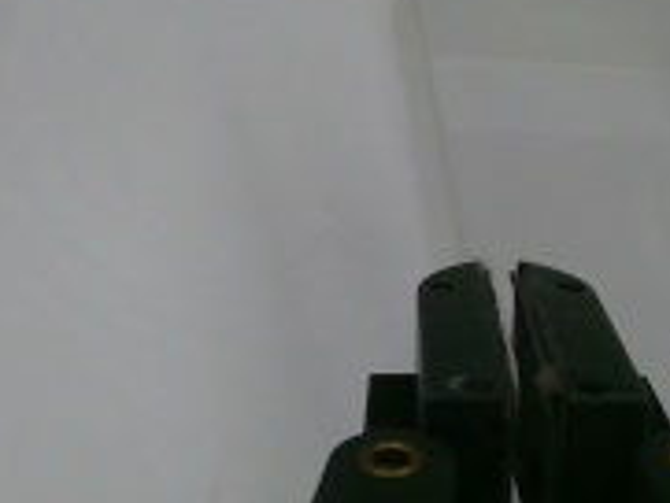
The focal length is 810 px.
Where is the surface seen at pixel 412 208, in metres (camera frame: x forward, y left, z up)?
(0.230, -0.023, 0.012)

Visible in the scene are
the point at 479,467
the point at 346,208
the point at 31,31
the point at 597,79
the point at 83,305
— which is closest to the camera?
the point at 479,467

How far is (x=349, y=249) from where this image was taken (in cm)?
22.1

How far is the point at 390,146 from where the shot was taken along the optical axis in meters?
0.243

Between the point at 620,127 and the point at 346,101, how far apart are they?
97 mm

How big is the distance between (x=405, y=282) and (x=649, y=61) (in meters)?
0.083

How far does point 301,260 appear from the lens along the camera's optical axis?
219 millimetres

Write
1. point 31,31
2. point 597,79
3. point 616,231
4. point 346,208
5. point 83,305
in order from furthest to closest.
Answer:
point 31,31, point 346,208, point 83,305, point 597,79, point 616,231

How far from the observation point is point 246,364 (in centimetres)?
20.1

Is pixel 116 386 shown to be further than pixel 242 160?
No

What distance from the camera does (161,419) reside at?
192 millimetres

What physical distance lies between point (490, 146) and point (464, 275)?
0.094m

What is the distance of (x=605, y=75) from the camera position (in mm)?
186

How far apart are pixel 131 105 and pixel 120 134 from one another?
0.47 inches

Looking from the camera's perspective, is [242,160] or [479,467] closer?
[479,467]

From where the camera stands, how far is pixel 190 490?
183 millimetres

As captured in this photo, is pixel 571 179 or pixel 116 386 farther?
pixel 116 386

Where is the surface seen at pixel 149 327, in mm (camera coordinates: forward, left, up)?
(206, 45, -19)

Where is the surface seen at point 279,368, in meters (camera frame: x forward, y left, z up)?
(0.201, 0.013, -0.029)

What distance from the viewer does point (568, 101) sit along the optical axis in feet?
0.595

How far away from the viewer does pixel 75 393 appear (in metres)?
0.195

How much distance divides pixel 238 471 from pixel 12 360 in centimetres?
6.1

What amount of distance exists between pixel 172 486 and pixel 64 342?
0.152 ft
